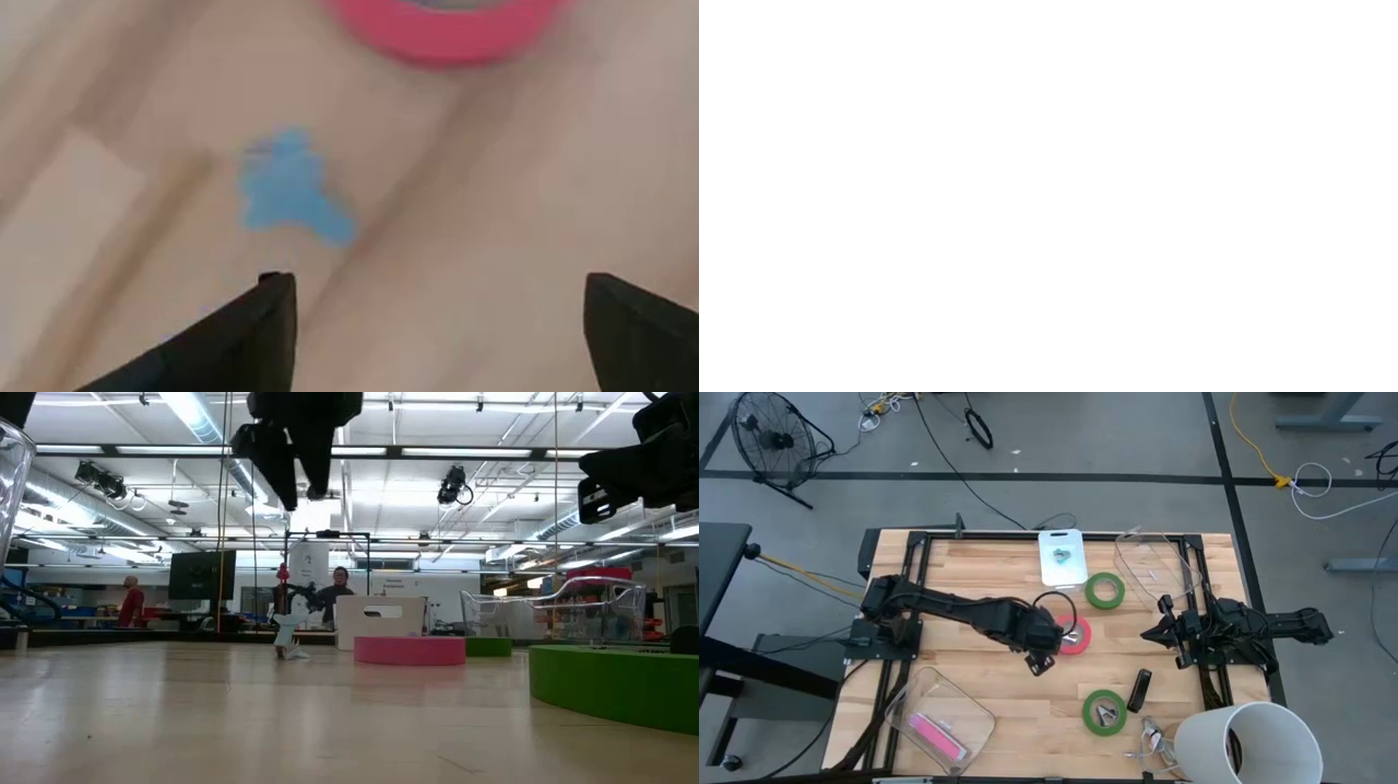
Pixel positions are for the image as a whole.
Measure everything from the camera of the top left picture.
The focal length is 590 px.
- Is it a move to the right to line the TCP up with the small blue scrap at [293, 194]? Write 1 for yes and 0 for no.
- 0
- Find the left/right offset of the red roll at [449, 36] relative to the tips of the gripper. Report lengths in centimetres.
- Right 1.1 centimetres
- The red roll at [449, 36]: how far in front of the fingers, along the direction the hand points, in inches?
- 5.6 inches
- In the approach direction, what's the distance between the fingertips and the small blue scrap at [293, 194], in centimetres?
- 11.1 centimetres
